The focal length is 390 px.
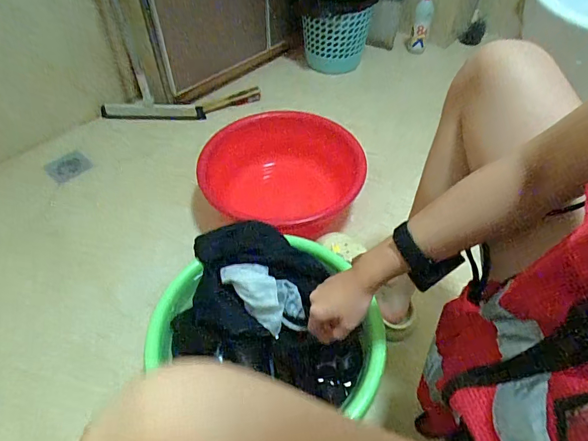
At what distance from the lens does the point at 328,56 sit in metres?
1.252

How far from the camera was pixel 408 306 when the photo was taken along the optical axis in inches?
27.75

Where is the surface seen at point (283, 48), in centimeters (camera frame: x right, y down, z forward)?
(-3.5, -58.5, 132.7)

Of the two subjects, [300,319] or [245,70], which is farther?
[245,70]

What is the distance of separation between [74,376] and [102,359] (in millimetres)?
52

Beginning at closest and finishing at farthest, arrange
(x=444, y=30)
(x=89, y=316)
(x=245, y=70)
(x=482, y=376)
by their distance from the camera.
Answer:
(x=482, y=376), (x=89, y=316), (x=245, y=70), (x=444, y=30)

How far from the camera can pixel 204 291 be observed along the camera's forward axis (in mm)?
669

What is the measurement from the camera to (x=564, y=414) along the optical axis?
23.8 centimetres

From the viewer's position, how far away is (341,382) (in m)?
0.575

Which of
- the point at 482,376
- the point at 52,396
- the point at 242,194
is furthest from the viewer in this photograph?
the point at 242,194

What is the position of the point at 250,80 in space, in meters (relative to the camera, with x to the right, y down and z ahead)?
(-0.136, -0.439, 1.225)

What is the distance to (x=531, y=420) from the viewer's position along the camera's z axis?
265mm

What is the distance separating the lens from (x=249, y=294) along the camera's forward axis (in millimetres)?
607

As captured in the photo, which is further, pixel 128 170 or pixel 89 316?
pixel 128 170

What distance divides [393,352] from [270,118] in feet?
1.894

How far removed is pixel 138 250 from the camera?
0.891 m

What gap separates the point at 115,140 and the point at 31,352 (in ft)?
1.816

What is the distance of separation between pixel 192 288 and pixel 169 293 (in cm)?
3.9

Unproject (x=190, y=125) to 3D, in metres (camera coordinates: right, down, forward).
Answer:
(-0.296, -0.271, 1.118)

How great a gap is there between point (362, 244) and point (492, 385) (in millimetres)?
501

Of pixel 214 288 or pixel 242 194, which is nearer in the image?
pixel 214 288

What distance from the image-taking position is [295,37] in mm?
1314

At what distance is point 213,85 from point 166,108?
0.184 metres
